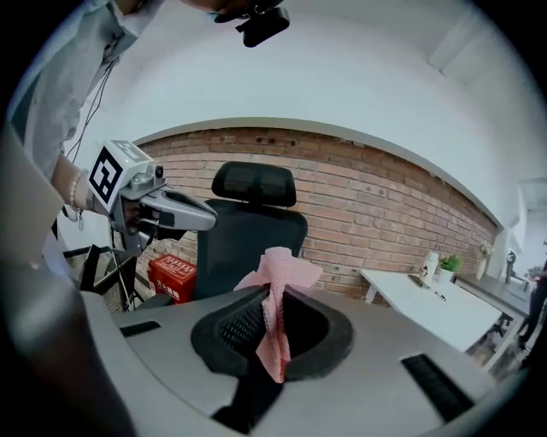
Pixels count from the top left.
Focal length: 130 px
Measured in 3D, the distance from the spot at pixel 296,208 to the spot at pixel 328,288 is 523 mm.
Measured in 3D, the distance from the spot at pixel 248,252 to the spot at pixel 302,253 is 311 mm.
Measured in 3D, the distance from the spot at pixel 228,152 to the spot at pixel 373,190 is 921 mm.
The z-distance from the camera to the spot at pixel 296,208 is 705 mm.
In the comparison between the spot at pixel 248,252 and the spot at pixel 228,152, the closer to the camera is the spot at pixel 248,252.
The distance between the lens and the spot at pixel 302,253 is 709 mm.
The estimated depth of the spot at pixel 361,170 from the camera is 648 mm.
